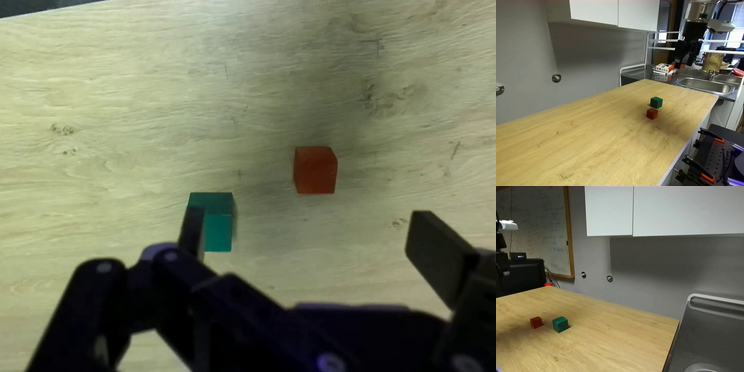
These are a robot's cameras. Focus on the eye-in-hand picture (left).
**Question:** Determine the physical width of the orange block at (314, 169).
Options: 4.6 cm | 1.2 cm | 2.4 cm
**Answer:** 4.6 cm

